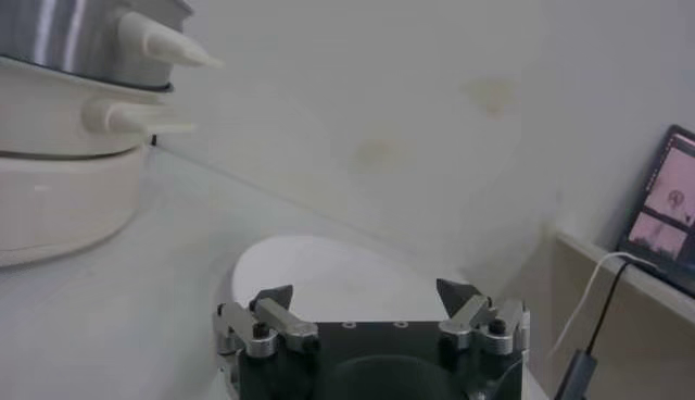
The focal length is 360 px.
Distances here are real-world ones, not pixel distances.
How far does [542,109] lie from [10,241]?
0.721 m

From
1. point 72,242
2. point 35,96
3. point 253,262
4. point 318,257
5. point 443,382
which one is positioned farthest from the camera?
point 318,257

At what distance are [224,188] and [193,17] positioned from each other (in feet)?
0.922

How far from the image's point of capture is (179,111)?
606 millimetres

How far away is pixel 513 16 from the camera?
23.22 inches

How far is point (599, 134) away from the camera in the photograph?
651 mm

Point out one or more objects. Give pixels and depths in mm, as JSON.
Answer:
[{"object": "white plate", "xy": [327, 261], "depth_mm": 457}]

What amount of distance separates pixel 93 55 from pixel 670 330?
64.5 centimetres

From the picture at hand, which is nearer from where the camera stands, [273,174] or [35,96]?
[35,96]

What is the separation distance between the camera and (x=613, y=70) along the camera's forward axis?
0.622 meters

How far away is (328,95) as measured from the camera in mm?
609

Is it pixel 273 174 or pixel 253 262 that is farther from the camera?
pixel 273 174

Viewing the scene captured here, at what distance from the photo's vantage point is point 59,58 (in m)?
0.211

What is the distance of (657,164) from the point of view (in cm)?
66.0

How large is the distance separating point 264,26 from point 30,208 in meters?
0.469

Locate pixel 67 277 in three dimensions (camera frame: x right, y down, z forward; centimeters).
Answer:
(-21.7, 5.4, 27.2)

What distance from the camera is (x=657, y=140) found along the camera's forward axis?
0.661 meters

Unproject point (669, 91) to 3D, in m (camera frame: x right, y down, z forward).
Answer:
(0.575, -0.207, 0.639)
